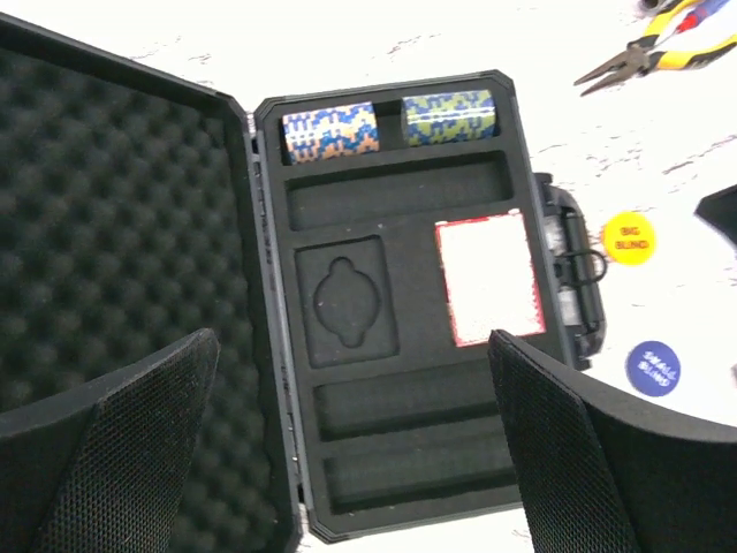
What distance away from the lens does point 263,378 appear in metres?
0.324

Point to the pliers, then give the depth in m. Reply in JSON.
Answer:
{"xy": [635, 58], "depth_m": 0.411}

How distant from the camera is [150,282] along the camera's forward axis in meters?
0.285

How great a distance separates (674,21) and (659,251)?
8.77 inches

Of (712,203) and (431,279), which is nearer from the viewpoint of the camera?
(712,203)

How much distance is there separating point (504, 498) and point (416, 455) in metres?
0.070

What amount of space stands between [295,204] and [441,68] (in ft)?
0.630

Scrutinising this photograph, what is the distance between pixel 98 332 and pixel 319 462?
168mm

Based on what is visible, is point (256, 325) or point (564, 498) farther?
point (256, 325)

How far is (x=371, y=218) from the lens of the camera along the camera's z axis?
0.361 m

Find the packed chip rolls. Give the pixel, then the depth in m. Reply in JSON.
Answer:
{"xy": [331, 131], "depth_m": 0.333}

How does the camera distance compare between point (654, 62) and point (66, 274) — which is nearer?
point (66, 274)

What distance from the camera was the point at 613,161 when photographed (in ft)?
1.346

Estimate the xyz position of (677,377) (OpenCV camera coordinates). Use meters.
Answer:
(0.264, 0.082, 0.386)

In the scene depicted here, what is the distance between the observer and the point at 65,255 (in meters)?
0.251

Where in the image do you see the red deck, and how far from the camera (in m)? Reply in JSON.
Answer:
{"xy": [489, 280], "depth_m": 0.330}

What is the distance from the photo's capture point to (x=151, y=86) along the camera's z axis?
299mm

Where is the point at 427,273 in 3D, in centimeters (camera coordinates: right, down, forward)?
(4.1, -0.6, 33.4)

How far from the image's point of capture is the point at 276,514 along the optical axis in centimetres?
31.8

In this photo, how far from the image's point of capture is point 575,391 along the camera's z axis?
0.301ft
